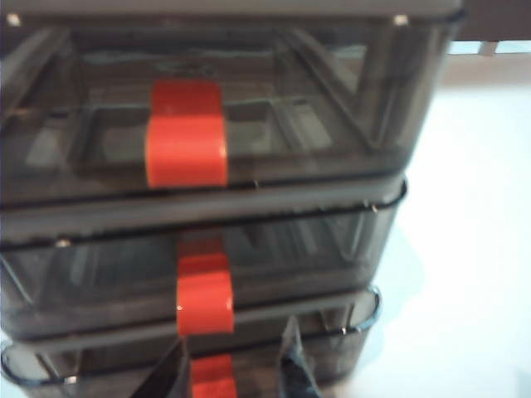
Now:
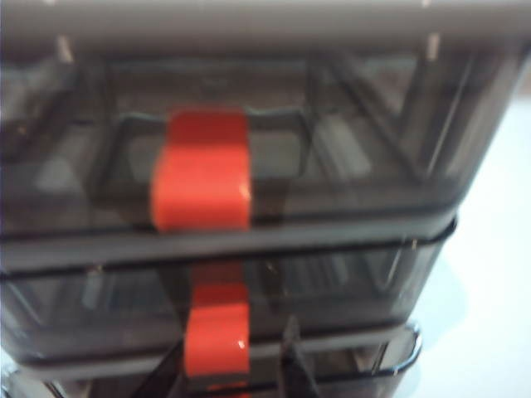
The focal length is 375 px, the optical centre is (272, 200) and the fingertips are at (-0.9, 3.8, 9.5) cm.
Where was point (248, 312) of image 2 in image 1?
[230, 277]
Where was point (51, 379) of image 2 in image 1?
[43, 352]
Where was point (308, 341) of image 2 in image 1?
[281, 306]
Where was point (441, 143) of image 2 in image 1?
[387, 118]
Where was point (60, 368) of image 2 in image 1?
[52, 341]
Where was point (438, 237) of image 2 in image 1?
[393, 202]
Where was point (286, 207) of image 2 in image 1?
[256, 174]
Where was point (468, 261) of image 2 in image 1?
[421, 233]
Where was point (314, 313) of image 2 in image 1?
[286, 281]
